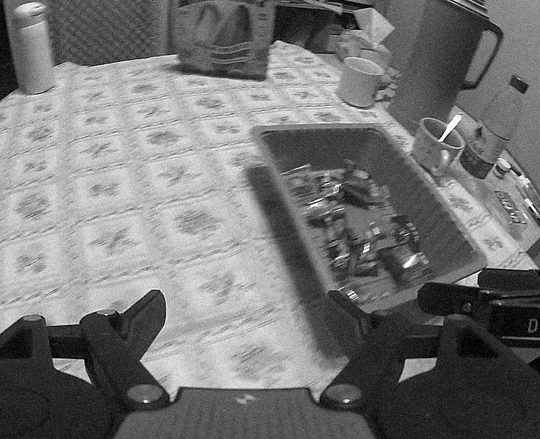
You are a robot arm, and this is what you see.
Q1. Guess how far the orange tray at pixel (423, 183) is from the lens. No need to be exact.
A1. 41 cm

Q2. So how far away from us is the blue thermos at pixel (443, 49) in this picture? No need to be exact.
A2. 51 cm

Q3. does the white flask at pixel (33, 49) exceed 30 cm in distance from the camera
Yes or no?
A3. Yes

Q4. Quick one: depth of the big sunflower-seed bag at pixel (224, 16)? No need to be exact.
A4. 55 cm

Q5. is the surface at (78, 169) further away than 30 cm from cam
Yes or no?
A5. Yes

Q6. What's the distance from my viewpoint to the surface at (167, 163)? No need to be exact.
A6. 45 cm

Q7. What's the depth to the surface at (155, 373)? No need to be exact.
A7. 26 cm

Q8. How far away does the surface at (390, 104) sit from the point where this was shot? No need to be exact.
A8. 66 cm

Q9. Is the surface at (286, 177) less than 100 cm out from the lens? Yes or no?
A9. Yes

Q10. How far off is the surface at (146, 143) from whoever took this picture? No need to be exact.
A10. 47 cm

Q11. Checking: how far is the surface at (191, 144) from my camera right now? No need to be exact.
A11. 48 cm

